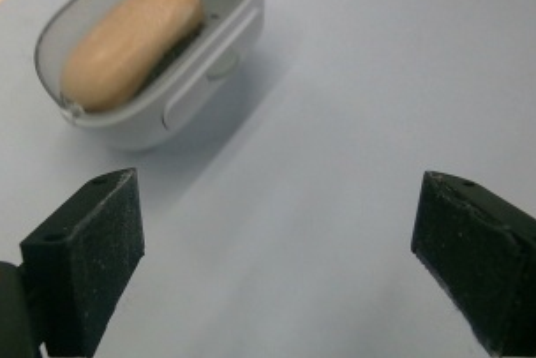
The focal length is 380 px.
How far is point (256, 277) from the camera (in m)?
0.210
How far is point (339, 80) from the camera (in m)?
0.250
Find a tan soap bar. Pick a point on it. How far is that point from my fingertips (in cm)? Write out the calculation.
Where the fingertips would meet: pixel (270, 186), depth ~ 10.8 cm
Tan soap bar: pixel (154, 18), depth ~ 18.6 cm
Forward = object depth - fingertip depth = 18.6 - 10.8 = 7.8 cm
Right of the fingertips ~ -5.3 cm
Down from the fingertips ~ -8.5 cm
Distance = sqrt(forward**2 + right**2 + down**2) = sqrt(7.8**2 + (-5.3)**2 + (-8.5)**2) = 12.7 cm
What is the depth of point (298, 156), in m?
0.233
